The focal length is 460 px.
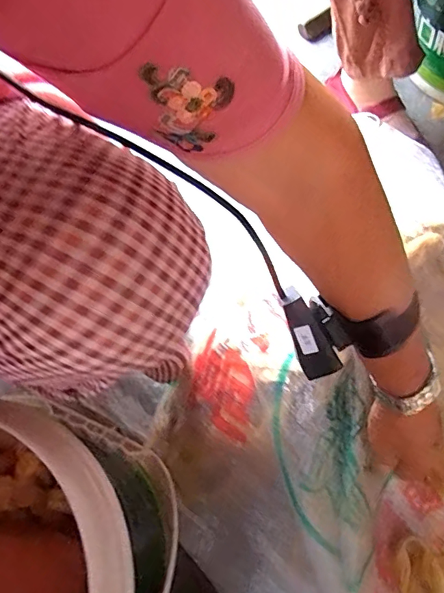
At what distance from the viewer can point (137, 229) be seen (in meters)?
0.22

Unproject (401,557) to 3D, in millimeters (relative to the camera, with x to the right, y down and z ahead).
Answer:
(184, 262, 483)

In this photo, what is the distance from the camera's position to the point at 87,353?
0.744 ft

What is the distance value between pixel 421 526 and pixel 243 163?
45.6 centimetres

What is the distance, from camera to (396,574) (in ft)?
1.58

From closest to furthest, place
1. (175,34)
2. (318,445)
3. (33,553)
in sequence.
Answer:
1. (175,34)
2. (33,553)
3. (318,445)

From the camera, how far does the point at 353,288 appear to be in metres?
0.29

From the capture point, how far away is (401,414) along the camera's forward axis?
1.207ft

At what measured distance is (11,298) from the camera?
222 mm

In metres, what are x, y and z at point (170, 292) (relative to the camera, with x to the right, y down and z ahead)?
(-0.024, -0.003, 0.237)

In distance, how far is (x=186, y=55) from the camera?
178 mm

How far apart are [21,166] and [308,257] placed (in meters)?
0.17

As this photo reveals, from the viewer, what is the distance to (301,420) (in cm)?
40.8

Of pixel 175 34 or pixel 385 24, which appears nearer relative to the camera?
pixel 175 34

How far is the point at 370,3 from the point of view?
423mm

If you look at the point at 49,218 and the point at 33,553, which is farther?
the point at 33,553

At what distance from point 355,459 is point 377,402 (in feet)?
0.26

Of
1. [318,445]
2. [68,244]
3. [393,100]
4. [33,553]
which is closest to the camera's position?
[68,244]

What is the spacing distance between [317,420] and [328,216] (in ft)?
0.72

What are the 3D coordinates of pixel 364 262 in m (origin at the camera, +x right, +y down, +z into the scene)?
(0.088, -0.021, 0.275)

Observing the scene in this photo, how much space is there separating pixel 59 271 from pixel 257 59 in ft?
0.42

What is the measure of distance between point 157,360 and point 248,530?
30.3 cm
